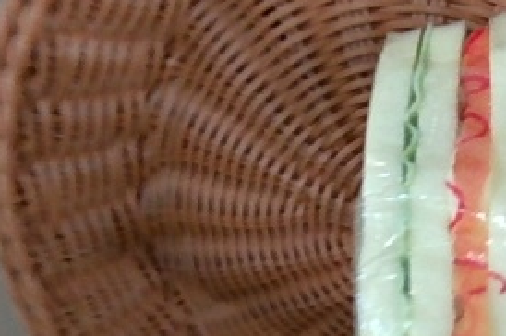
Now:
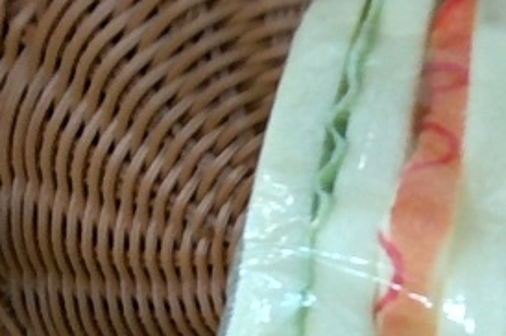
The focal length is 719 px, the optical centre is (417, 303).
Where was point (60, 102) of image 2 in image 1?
[200, 114]
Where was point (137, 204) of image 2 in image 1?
[254, 182]
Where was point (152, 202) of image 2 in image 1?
[265, 180]
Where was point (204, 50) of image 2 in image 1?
[301, 73]
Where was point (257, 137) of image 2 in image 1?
[343, 130]
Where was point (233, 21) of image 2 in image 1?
[322, 52]
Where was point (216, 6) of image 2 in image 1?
[310, 43]
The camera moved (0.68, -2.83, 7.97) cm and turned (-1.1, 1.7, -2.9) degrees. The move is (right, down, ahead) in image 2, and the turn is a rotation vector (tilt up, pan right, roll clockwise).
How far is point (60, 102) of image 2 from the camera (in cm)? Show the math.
Same point in image 1: (200, 114)
Lens distortion: small
Corrected for the turn = (200, 114) rotated by (1.1, -1.7, 2.9) degrees = (186, 86)
Parallax in x = 186 - 60 = 126 px
Pixels from centre = 186 - 417 = -231 px
Depth = (focal length · move right - pixels from centre · move ahead) / parallax = (719 · 0.68 - (-231) · 7.97) / 126 = (488.92 - (-1841.07)) / 126 = 2329.99 / 126 = 18.5 cm
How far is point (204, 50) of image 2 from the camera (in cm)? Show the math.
Same point in image 1: (301, 73)
Lens distortion: small
Corrected for the turn = (301, 73) rotated by (1.1, -1.7, 2.9) degrees = (290, 50)
Parallax in x = 290 - 204 = 86 px
Pixels from centre = 290 - 417 = -127 px
Depth = (focal length · move right - pixels from centre · move ahead) / parallax = (719 · 0.68 - (-127) · 7.97) / 86 = (488.92 - (-1012.19)) / 86 = 1501.11 / 86 = 17.5 cm
